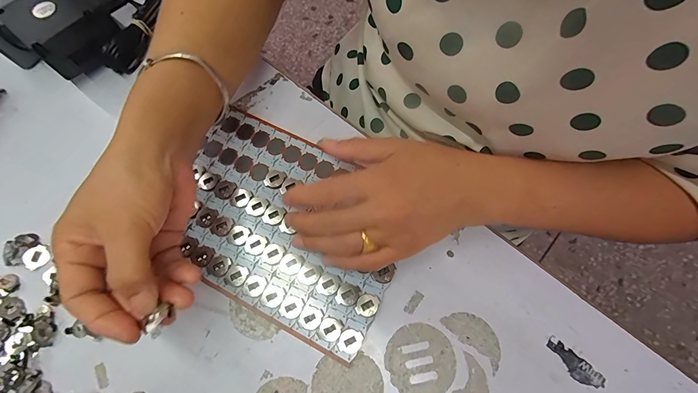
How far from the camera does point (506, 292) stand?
10.82 inches

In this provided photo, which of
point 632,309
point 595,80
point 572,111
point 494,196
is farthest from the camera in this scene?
point 632,309

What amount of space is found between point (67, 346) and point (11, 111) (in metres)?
0.261

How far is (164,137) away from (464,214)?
0.226 meters

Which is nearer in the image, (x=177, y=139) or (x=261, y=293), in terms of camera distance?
(x=177, y=139)

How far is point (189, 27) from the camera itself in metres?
0.259

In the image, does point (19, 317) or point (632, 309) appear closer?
point (19, 317)

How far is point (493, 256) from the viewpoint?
285 millimetres

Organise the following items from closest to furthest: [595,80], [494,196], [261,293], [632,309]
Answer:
[595,80] → [494,196] → [261,293] → [632,309]

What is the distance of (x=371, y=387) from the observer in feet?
0.834

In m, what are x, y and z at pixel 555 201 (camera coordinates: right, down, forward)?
(0.159, 0.004, 0.255)

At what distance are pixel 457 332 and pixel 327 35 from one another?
51.84 inches

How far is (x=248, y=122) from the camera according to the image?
0.334 metres

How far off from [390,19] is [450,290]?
219 mm

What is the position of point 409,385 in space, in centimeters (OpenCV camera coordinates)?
(4.6, 14.5, 25.3)

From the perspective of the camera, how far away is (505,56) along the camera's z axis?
0.694ft

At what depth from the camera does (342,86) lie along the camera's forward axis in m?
0.409

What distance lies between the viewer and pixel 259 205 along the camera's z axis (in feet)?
0.986

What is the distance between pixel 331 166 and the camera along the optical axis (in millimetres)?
315

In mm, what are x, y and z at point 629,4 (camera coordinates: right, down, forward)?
(132, -91, 156)

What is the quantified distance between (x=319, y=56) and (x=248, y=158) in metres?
1.115

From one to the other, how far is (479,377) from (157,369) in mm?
255

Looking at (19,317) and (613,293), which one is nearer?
(19,317)
